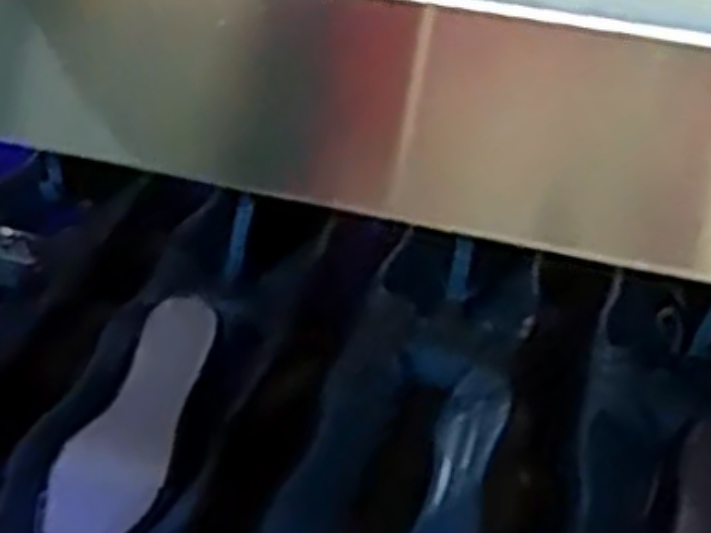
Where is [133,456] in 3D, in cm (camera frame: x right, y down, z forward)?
(-15.7, 13.5, 86.8)

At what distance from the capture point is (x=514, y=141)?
94.3cm

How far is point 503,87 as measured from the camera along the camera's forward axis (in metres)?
0.92

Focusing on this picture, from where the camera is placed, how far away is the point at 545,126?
0.93m

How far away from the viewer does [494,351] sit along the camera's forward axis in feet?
3.38

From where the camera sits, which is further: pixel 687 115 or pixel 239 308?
pixel 239 308

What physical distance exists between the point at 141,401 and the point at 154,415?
0.01 metres

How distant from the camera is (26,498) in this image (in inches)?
33.16

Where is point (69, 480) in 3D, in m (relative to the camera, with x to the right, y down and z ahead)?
(-0.200, 0.150, 0.854)

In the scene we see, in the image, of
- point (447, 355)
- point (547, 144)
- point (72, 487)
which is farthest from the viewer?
point (447, 355)

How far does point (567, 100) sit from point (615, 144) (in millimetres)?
49

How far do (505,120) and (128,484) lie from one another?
1.270 ft

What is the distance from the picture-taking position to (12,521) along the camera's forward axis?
0.83m

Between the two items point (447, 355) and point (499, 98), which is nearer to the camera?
point (499, 98)

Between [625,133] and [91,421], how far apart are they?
44.6cm

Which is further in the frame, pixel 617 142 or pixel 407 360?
pixel 407 360

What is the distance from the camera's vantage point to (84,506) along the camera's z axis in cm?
84.5

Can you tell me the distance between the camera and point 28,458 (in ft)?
2.83

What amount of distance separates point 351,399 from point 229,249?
211 mm

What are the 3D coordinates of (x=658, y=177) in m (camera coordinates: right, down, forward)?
(0.225, -0.066, 0.927)

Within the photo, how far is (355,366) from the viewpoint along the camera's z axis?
993mm

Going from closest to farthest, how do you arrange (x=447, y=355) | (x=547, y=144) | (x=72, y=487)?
(x=72, y=487) < (x=547, y=144) < (x=447, y=355)

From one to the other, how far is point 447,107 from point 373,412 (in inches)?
9.73
